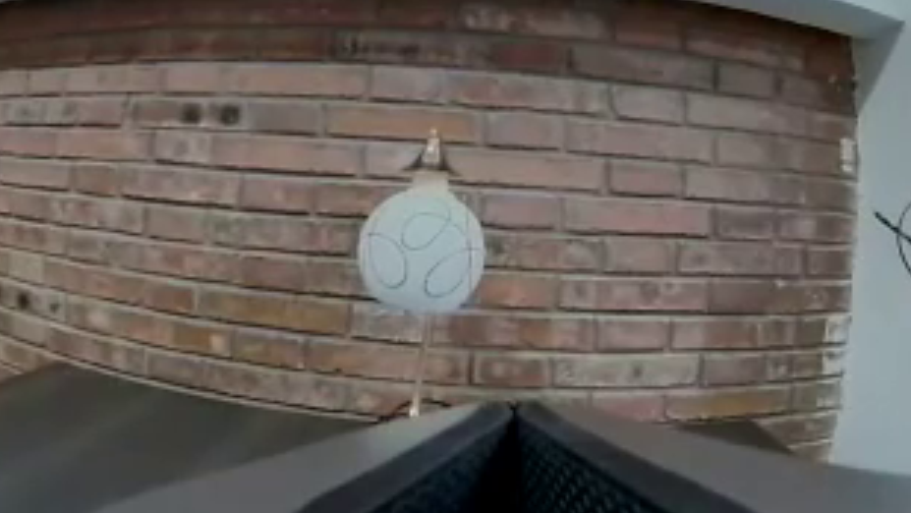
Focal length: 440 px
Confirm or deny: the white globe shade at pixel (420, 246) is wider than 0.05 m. Yes
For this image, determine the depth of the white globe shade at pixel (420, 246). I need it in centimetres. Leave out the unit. 40.8
